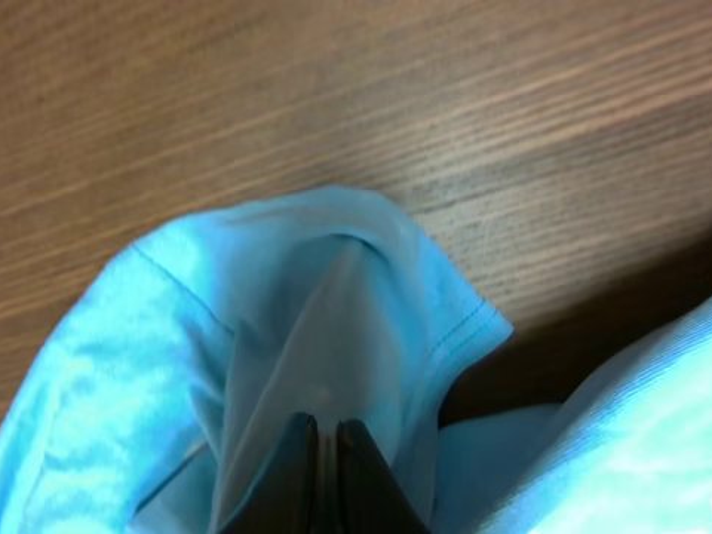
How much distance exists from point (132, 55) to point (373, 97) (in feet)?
0.331

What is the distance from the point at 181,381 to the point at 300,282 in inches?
2.56

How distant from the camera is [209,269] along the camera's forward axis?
0.643 feet

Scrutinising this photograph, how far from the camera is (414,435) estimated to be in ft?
0.622

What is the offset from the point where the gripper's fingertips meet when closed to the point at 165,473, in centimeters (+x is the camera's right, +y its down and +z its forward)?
(-7.4, 5.3, 10.3)

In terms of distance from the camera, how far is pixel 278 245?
0.193 m

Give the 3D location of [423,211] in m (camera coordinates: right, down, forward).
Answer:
(0.026, -0.022, 0.193)

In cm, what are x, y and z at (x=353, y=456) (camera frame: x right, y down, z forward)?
(0.0, 2.9, 7.4)

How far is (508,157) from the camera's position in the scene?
190 millimetres

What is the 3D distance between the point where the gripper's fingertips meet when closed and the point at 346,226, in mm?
106

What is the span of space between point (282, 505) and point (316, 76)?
0.555 ft

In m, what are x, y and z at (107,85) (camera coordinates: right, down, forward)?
(-0.104, -0.076, 0.195)

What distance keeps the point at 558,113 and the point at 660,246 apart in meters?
0.065

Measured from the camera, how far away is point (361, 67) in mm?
191

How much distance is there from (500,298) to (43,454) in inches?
7.98

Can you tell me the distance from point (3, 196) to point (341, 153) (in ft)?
0.484

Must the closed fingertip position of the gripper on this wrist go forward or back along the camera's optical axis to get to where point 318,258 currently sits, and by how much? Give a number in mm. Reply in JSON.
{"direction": "forward", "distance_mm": 95}

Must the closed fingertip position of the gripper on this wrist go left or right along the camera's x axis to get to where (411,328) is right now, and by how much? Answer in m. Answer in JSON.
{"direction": "right", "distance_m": 0.028}

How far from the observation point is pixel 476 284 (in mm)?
194

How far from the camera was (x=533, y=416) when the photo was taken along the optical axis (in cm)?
19.2

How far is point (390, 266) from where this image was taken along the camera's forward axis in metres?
0.187

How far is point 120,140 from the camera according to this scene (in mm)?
196
